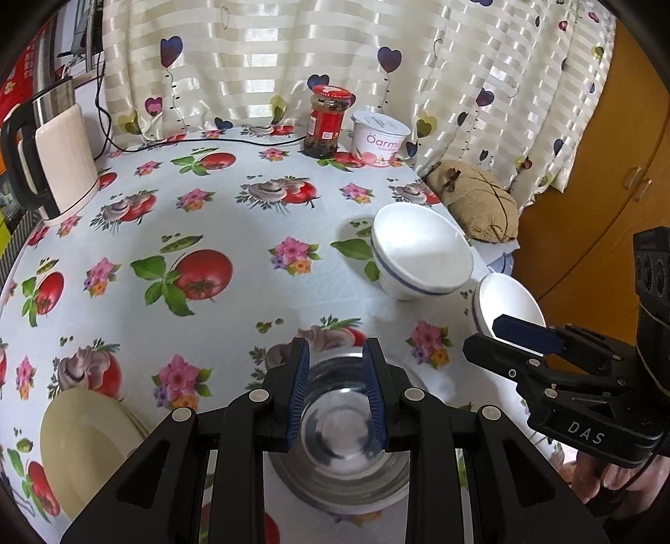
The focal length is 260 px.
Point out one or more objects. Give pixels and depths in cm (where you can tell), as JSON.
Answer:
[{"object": "steel bowl", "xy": [339, 435], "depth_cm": 18.5}, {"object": "plates", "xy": [83, 439]}]

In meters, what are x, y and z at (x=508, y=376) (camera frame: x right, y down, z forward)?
(0.097, 0.053, 0.112)

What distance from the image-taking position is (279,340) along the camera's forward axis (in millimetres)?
225

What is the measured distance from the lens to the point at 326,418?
0.192 metres

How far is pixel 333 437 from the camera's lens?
7.19 inches

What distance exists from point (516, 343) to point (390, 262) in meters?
0.123

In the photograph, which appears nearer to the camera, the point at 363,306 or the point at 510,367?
the point at 510,367

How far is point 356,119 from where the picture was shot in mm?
401

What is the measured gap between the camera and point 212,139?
43.0 centimetres

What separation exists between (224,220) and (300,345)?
24.6 cm

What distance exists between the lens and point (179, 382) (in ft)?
0.592

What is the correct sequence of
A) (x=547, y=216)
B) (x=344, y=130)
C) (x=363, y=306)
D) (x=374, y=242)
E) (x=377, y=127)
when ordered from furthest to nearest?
(x=547, y=216), (x=344, y=130), (x=377, y=127), (x=363, y=306), (x=374, y=242)

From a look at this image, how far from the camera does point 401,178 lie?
0.453 meters

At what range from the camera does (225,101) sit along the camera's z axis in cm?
39.3

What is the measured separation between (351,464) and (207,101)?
611 millimetres

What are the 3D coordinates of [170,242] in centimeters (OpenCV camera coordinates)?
(-19.5, -4.7, 26.3)

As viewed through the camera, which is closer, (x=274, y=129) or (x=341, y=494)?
(x=341, y=494)

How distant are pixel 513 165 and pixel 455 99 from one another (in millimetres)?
381
